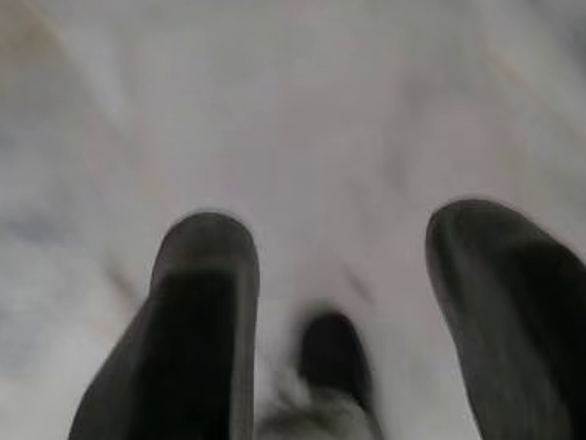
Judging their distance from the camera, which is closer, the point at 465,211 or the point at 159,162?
the point at 465,211

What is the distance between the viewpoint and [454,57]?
2.178 feet

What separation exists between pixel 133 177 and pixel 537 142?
43.2cm

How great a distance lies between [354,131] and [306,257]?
144mm

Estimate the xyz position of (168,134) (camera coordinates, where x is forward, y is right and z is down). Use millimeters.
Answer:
(672, -135, -93)

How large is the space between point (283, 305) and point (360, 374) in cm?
10.6

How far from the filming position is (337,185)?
660 millimetres

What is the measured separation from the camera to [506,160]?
0.653 metres

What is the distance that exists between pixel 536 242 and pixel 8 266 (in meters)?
0.689

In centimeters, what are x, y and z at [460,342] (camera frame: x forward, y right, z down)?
(9.1, 2.4, 1.8)

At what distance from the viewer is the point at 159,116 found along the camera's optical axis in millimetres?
676

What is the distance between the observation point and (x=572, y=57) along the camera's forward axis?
2.173 feet

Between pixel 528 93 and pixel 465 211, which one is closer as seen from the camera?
pixel 465 211

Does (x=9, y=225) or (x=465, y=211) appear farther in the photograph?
(x=9, y=225)

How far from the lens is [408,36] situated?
0.668 meters

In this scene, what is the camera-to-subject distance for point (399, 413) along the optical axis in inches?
25.36

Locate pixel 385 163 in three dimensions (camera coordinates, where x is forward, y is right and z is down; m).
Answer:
(0.659, 0.098, -0.059)

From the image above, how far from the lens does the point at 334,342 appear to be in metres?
0.639

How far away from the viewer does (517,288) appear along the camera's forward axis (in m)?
0.072

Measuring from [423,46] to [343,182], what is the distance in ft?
0.556

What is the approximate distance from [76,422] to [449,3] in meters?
0.680
